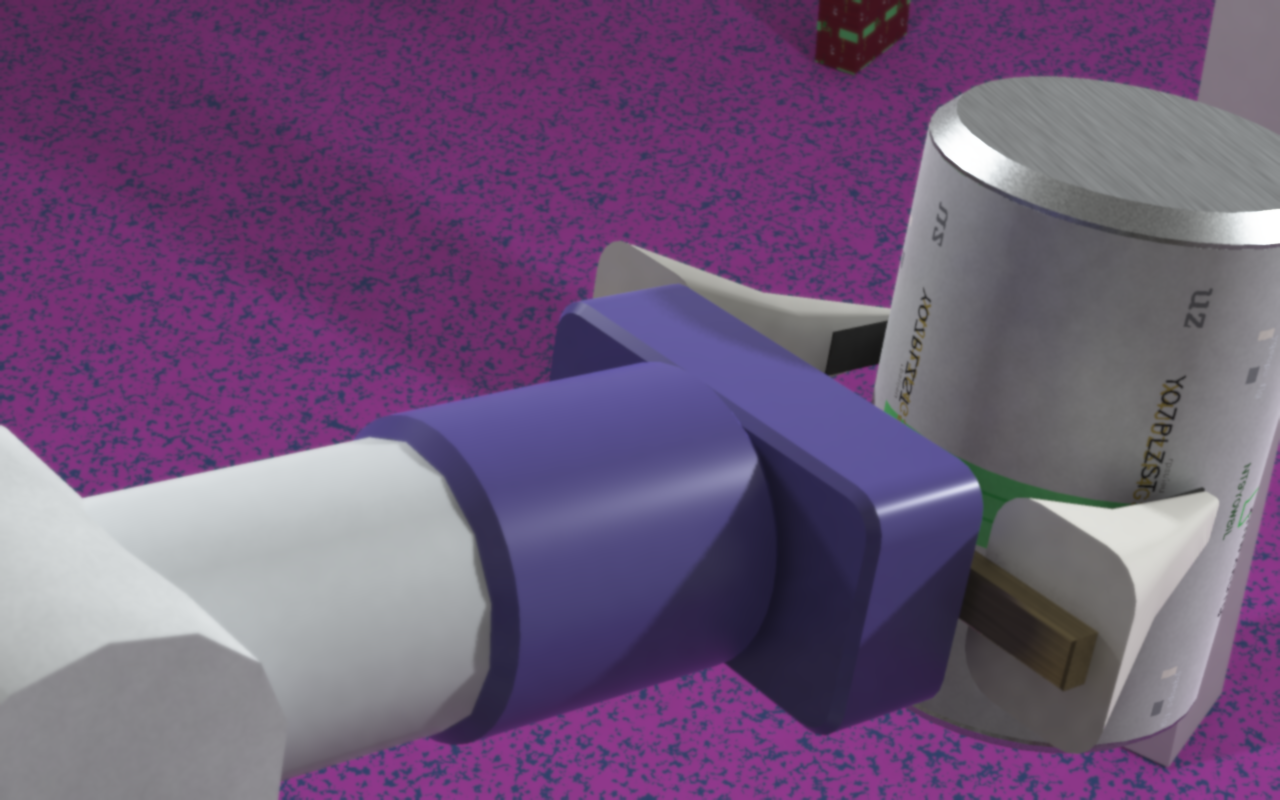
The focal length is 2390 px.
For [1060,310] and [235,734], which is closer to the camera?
[235,734]

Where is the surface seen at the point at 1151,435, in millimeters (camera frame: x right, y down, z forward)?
(88, 6, 412)

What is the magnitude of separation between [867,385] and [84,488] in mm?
739

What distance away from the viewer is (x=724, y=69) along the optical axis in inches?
109.18

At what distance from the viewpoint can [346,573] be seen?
330mm

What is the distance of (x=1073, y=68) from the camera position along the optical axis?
278.9cm

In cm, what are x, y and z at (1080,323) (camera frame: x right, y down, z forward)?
(7.5, -1.3, 40.5)

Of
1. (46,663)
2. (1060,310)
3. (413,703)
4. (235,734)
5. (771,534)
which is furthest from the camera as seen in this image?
(1060,310)

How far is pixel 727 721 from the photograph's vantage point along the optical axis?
1928 millimetres

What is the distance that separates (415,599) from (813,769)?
158.3 cm

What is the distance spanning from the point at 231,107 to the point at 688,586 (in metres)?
2.395

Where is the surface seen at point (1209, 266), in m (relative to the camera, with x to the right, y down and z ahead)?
(0.095, -0.022, 0.399)

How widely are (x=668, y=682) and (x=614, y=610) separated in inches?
63.84

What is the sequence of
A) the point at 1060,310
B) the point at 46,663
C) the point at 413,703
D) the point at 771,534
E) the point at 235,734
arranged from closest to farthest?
the point at 46,663, the point at 235,734, the point at 413,703, the point at 771,534, the point at 1060,310

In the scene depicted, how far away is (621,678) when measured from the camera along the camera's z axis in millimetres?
365

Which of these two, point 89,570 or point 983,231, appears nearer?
point 89,570

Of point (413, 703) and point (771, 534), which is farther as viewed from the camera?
point (771, 534)

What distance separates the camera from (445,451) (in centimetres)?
34.9

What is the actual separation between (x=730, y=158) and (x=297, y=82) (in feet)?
1.687

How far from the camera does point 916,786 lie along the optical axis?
1875 millimetres

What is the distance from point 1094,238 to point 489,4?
2.545 metres

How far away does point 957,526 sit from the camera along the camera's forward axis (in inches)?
14.61

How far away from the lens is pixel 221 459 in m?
2.184
